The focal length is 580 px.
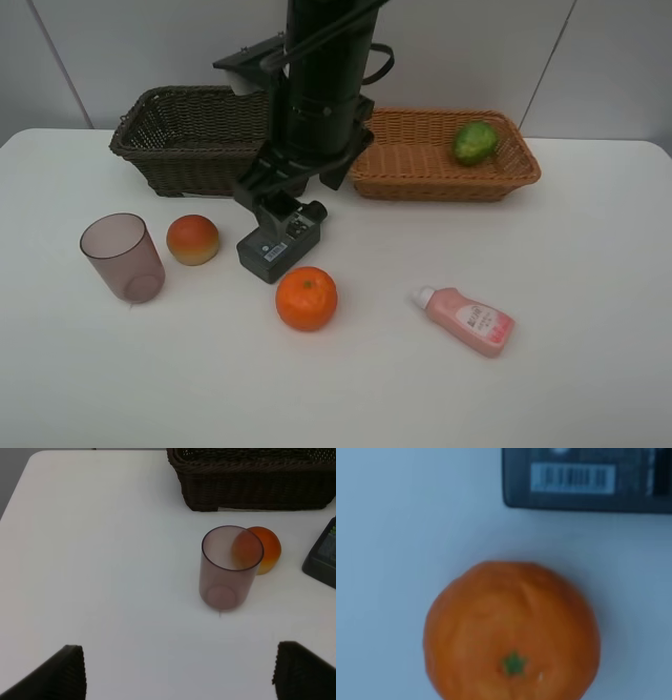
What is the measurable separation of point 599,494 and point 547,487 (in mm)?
22

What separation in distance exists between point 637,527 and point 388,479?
0.119m

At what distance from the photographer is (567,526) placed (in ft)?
0.914

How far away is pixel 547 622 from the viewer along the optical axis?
231 millimetres

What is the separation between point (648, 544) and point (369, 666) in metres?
0.149

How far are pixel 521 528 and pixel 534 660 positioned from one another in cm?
7.4

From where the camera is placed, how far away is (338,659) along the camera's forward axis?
0.951 feet

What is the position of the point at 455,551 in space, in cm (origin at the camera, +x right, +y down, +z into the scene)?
(-2.3, -1.1, 28.1)

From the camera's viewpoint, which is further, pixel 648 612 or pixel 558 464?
pixel 648 612

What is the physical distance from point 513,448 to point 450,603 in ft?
0.223

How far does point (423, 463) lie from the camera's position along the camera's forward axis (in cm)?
27.4

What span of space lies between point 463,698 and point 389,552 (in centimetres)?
8.6

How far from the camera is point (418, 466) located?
0.274 meters

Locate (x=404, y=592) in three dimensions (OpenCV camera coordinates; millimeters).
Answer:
(-48, 9, 284)

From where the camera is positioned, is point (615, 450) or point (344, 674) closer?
point (615, 450)

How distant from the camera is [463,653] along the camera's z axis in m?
0.230

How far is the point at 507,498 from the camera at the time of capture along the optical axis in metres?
0.245

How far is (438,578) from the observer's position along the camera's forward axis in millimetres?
283

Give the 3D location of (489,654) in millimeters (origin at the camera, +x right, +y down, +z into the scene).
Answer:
(-6, 32, 229)

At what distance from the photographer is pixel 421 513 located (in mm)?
278
